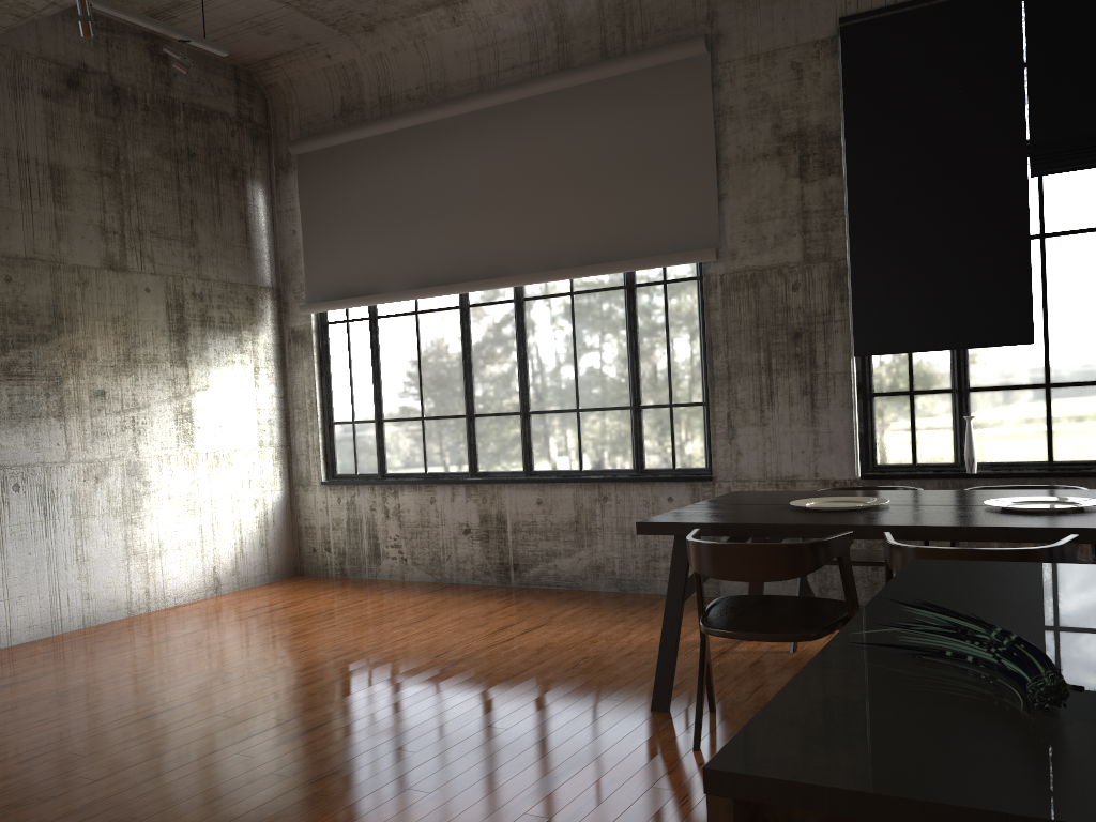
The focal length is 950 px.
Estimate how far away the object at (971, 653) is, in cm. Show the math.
Opposite edges: (878, 628), (1065, 705)
Real size ≈ 25.5 cm
Size in pixels = √((1065 − 878)² + (705 − 628)²) = 202 px
Distance from the camera = focal length × real size ÷ size in pixels = 950 × 25.5 ÷ 202 = 119.9 cm
